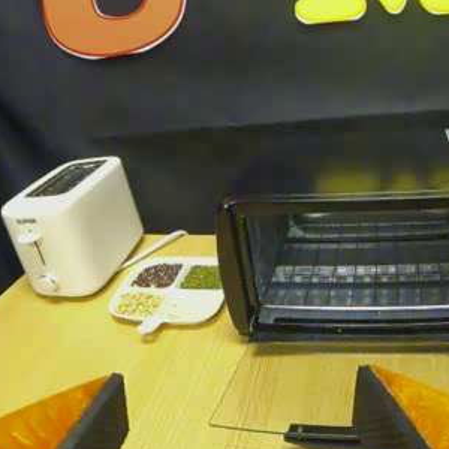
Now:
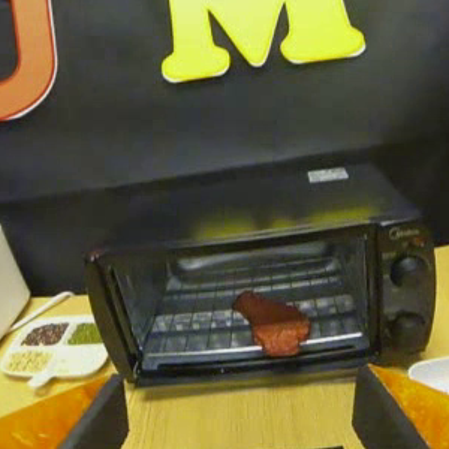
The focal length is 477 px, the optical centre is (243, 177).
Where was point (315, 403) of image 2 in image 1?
[427, 371]
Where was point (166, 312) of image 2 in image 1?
[287, 262]
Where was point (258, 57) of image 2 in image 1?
[395, 4]
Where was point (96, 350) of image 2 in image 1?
[211, 297]
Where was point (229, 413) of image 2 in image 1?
[340, 375]
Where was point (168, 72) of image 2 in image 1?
[301, 13]
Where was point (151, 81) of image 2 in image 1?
[284, 21]
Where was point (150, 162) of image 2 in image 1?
[280, 106]
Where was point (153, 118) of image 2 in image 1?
[284, 60]
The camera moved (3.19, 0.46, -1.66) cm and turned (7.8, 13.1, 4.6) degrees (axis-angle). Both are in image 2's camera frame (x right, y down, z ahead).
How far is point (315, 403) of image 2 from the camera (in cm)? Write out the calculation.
Match in image 1: (427, 371)
Lens distortion: too large to triangulate
Depth ≈ 42.1 cm
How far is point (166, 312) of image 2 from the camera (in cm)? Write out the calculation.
Match in image 1: (287, 262)
Lens distortion: too large to triangulate
Depth ≈ 55.6 cm
